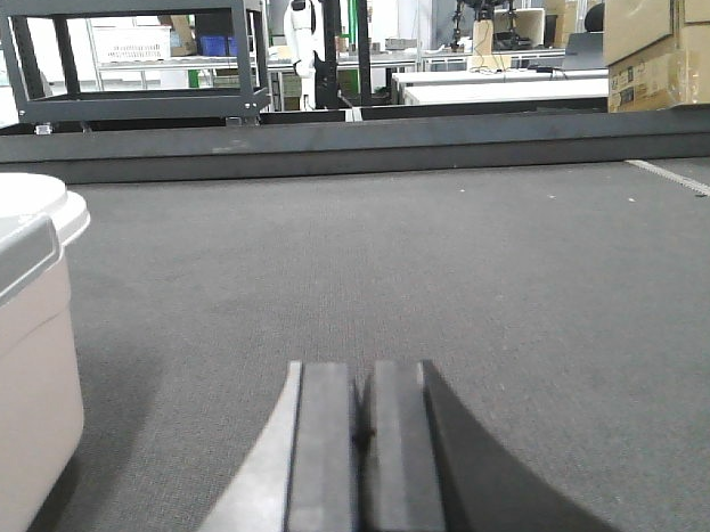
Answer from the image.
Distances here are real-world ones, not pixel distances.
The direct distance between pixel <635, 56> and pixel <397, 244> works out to 711 mm.
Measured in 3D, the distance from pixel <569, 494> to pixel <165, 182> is 874 mm.
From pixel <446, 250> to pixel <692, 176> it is 434 mm.
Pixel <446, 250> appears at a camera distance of 593 mm.
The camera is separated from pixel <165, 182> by 995 mm.
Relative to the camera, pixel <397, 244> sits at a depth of 614 mm.
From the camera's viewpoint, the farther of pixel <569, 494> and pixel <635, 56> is pixel <635, 56>.
